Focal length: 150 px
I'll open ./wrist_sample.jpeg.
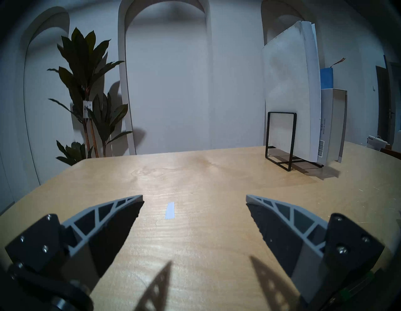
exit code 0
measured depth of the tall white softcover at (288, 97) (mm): 336
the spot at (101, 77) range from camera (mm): 1168
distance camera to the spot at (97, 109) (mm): 1095
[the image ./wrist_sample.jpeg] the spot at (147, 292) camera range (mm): 116
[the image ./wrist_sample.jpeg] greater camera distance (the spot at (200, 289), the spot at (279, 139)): spot at (279, 139)
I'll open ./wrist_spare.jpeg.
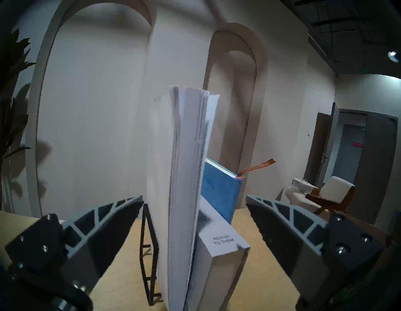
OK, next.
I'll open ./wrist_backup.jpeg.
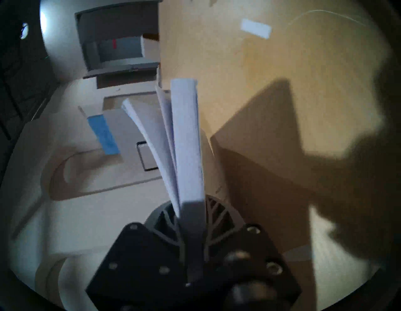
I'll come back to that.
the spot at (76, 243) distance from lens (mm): 1043
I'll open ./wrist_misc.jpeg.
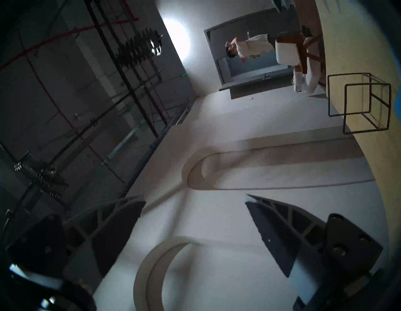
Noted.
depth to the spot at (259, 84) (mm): 3656
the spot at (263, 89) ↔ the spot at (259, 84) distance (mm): 334
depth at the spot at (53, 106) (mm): 1691
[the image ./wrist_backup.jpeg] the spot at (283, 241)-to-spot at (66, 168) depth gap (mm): 1564
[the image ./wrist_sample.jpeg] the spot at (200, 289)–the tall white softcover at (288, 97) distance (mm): 396
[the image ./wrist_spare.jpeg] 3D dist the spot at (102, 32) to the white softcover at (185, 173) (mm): 1541
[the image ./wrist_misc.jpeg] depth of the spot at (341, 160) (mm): 1370
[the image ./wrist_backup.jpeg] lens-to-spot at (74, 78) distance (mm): 3289
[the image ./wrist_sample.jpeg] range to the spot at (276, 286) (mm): 112
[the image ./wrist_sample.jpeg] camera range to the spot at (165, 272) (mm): 136
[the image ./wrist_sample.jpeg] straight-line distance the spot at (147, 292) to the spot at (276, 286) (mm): 116
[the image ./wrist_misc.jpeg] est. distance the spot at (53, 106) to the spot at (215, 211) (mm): 2406
